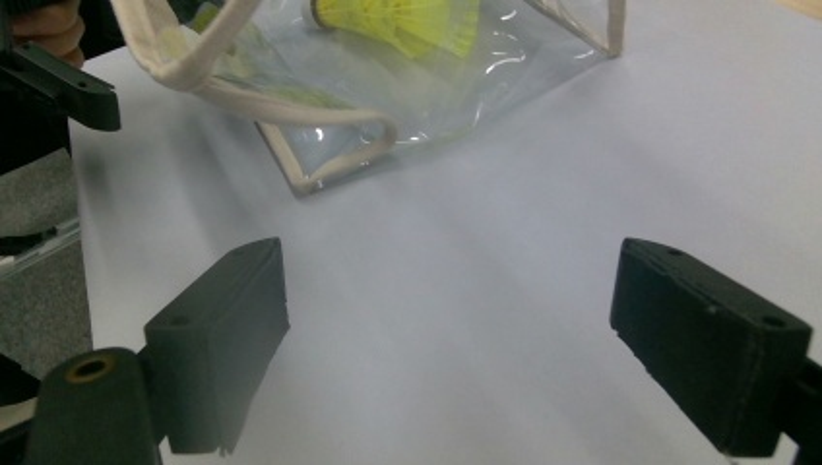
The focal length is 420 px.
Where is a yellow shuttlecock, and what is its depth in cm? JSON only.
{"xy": [417, 24], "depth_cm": 31.2}
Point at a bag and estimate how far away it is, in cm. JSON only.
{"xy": [363, 80], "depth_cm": 31.4}
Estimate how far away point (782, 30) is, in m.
0.285
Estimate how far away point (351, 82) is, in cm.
31.5
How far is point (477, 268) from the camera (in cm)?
21.9
